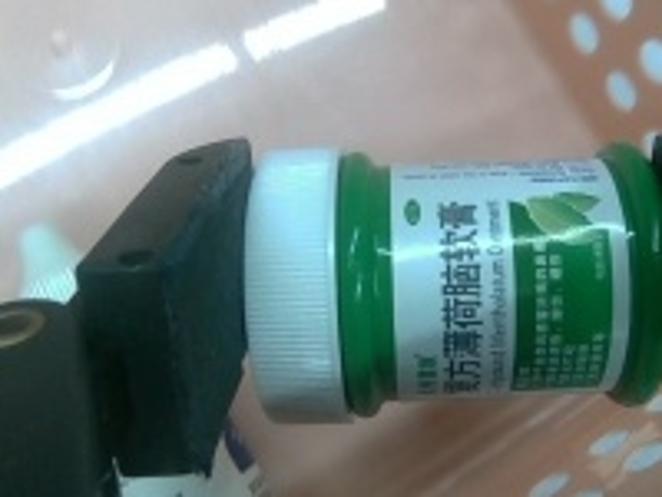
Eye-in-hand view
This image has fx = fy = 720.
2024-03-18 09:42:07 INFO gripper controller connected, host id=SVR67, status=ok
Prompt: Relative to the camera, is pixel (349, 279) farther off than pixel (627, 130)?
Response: No.

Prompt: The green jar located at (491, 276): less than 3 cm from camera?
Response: No.

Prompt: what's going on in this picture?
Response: a black gripper is holding a jar with a white lid and a label with chinese writing on its side, above a shiny, pale surface with an orange, holey basket nearby.

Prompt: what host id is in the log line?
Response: SVR67

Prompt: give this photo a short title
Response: ointment jar held by a gripper

